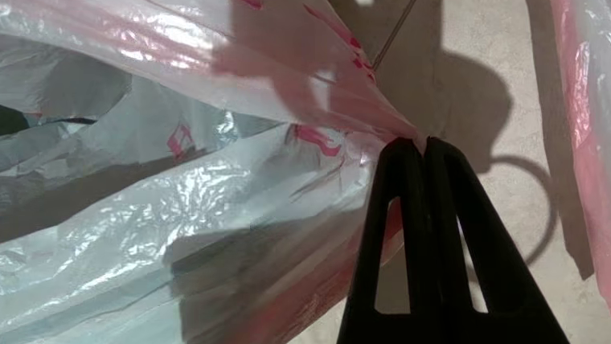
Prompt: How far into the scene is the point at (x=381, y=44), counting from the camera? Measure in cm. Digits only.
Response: 36.3

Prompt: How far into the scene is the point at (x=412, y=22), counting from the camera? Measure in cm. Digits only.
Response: 35.7

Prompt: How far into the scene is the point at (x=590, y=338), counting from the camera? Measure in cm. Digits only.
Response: 37.1

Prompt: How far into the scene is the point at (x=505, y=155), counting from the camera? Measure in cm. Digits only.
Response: 36.1

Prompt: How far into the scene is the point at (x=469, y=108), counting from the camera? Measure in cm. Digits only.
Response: 36.0

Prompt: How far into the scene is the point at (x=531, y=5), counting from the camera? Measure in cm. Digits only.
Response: 34.1

